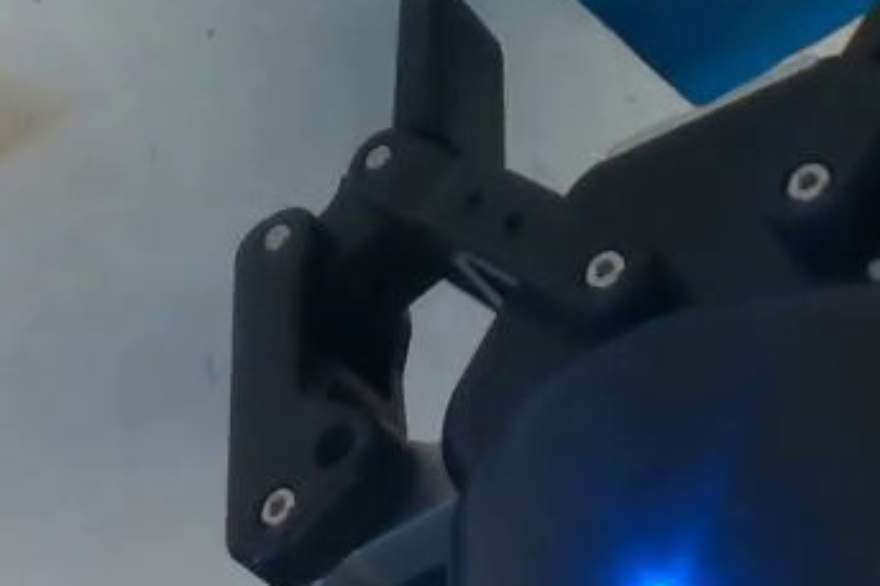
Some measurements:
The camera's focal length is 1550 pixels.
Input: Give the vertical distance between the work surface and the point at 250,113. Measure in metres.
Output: 0.000
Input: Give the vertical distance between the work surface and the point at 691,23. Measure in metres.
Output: 0.051
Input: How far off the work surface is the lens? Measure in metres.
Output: 0.217
